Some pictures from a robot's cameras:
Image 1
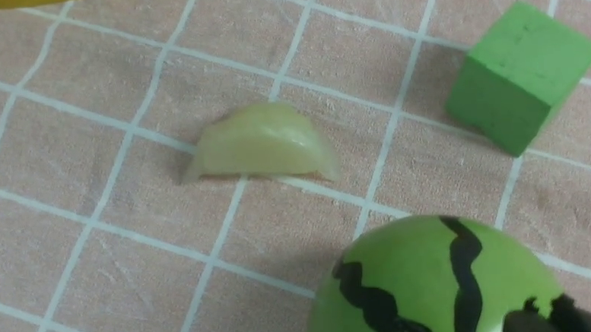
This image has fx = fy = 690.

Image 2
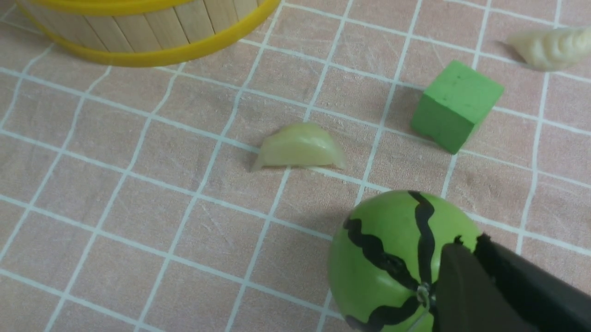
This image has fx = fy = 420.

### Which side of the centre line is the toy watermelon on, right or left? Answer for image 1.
Right

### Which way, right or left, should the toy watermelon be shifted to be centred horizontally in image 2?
Left

